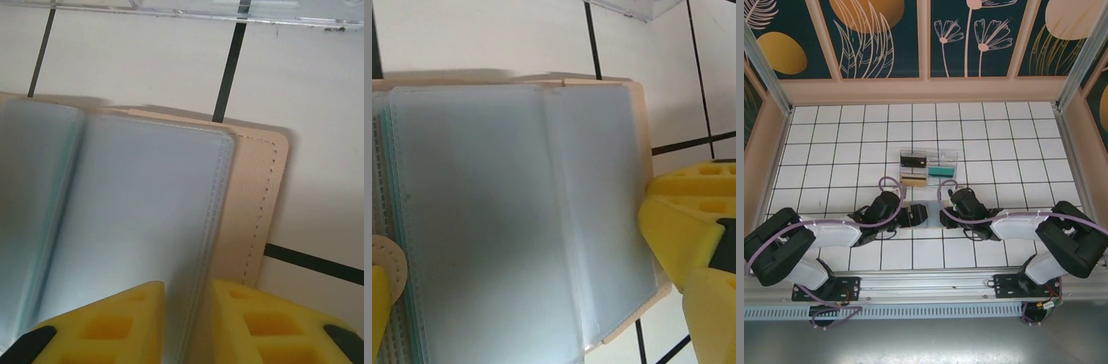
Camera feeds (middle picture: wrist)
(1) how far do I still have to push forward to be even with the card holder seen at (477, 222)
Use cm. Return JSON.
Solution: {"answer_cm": 1.9}
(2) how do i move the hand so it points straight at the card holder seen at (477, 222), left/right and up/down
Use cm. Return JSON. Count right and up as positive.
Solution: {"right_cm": -1.7, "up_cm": 0.5}
